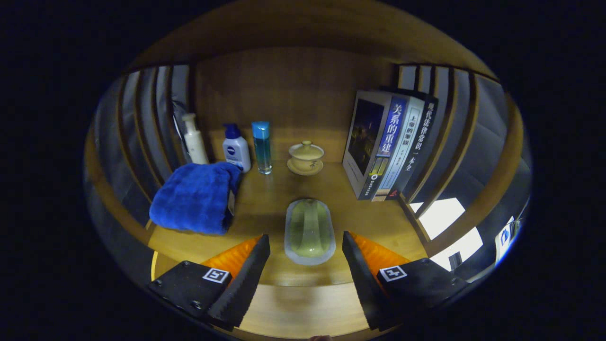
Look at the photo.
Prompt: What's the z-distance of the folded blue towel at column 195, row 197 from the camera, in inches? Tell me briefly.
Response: Roughly 8.7 in.

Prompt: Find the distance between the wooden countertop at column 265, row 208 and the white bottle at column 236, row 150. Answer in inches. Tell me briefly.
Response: roughly 7.1 in

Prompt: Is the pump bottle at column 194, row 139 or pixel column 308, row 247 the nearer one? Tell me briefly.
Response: pixel column 308, row 247

